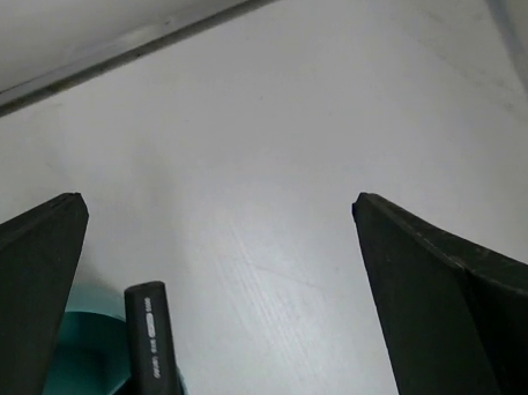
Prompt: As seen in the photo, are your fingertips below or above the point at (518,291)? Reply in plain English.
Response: The fingertips appear above the point at (518,291) in the photo.

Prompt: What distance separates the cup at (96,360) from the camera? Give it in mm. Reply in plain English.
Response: It's about 296 millimeters away.

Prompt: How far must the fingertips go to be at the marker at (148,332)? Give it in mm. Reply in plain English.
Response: It's 143 millimeters.

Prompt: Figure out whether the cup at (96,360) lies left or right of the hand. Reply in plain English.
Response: Hmm, left.

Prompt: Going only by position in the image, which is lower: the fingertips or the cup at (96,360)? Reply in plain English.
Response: In the image, the cup at (96,360) appears lower than the fingertips.

